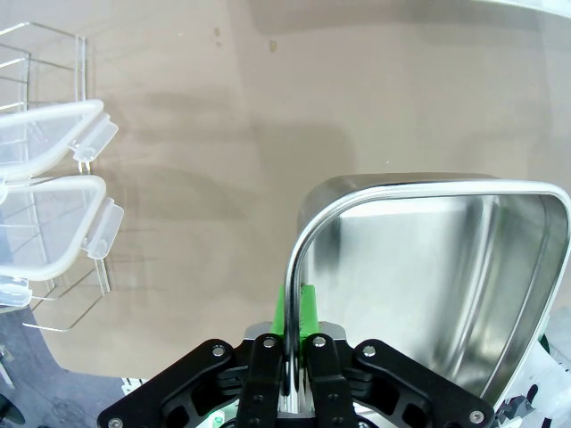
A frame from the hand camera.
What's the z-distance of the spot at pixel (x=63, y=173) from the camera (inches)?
12.1 inches.
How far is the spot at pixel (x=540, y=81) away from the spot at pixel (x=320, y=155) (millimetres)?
343 millimetres.
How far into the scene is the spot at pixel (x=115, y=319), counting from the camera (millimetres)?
363 millimetres.
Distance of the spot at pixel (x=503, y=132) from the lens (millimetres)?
338 millimetres.
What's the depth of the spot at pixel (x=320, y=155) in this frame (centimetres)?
32.9 centimetres.
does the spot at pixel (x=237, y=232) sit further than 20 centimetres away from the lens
Yes.
